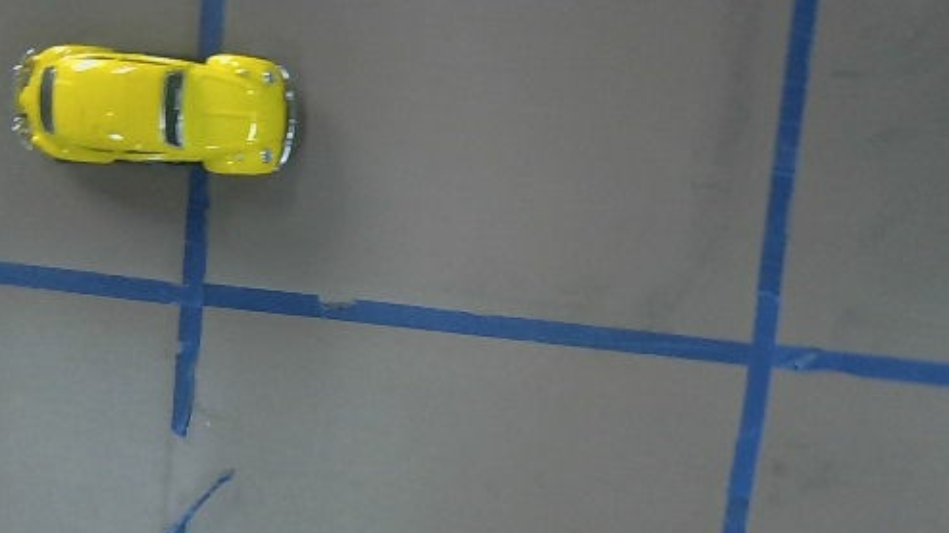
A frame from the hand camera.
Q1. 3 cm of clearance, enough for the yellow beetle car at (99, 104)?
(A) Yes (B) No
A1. B

